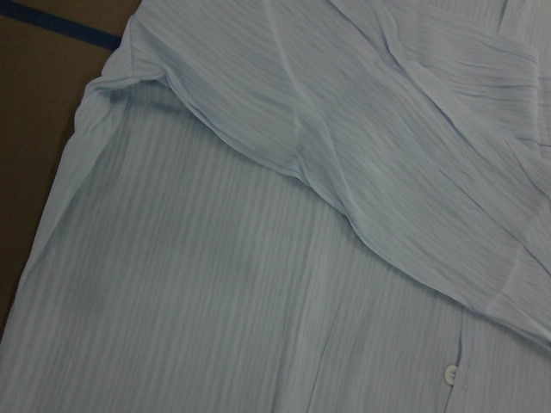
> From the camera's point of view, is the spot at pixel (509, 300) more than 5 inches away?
yes
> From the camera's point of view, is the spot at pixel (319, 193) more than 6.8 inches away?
yes
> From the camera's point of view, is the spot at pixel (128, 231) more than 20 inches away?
no
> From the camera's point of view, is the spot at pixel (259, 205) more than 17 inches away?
no
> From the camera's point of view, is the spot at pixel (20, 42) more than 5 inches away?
yes
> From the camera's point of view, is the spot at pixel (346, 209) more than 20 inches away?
no
